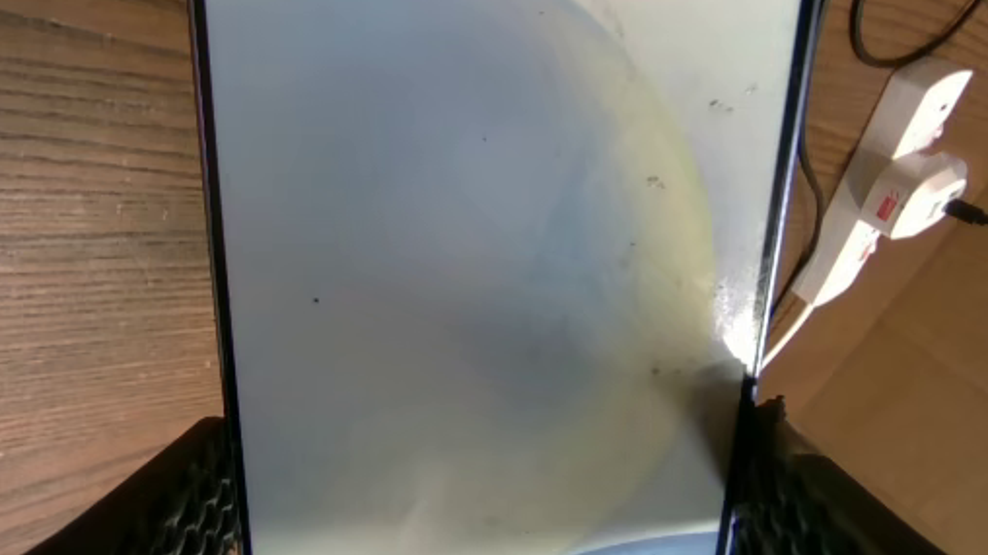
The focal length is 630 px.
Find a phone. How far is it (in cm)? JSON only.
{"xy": [504, 53], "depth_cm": 7.3}
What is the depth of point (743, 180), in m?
0.079
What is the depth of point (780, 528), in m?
0.077
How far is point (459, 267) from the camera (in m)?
0.080
